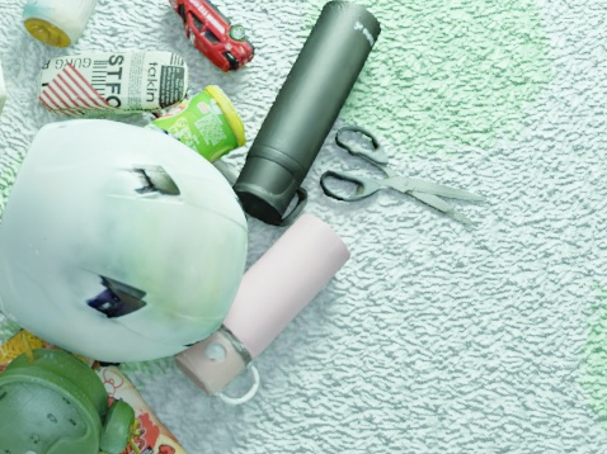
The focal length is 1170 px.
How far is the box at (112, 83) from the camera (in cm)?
121.0
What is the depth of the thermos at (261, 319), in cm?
114.3
